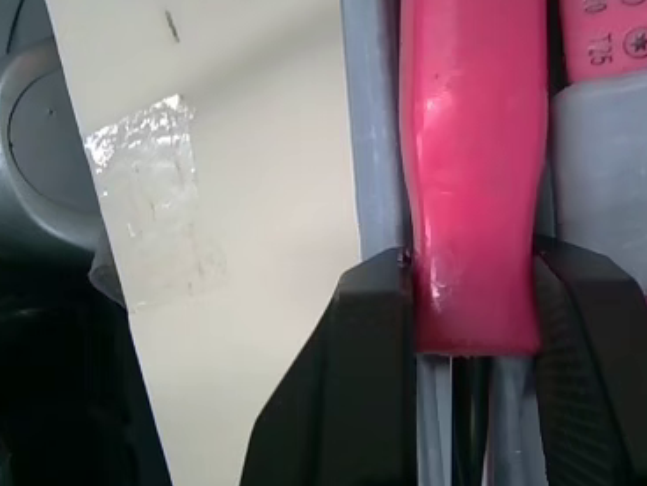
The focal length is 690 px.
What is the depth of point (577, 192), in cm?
10.0
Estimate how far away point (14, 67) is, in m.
0.264
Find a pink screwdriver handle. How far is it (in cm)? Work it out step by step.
Pixel: (475, 22)
Endpoints: (401, 65), (545, 65)
Apparent size = 545 - 401 = 144 px
True size ≈ 1.9 cm
Depth = focal length * true size / apparent size = 690 * 1.9 / 144 = 9.1 cm
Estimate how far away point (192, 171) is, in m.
0.151
